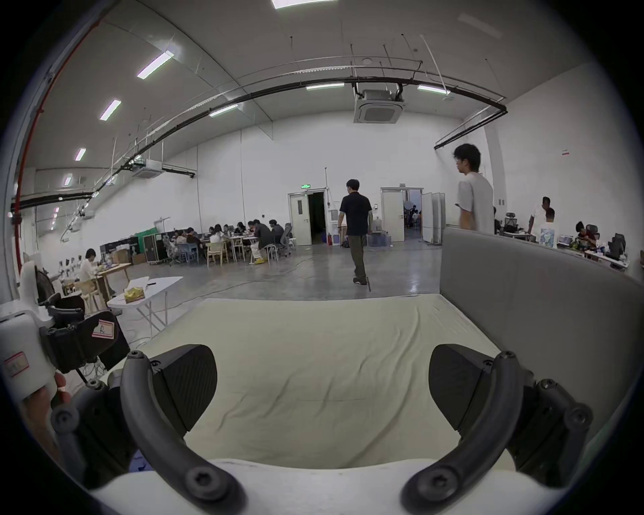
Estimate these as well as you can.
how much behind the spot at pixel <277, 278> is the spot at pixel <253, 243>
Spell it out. one hundred thirty-five centimetres
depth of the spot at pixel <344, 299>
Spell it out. two hundred fifty-two centimetres
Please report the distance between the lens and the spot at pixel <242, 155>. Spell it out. six hundred eighty-two centimetres
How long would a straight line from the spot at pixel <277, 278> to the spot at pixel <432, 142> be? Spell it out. seven hundred sixty-six centimetres
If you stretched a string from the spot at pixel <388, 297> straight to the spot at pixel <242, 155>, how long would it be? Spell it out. eight hundred fourteen centimetres
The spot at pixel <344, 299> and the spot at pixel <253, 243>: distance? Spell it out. three hundred forty-three centimetres
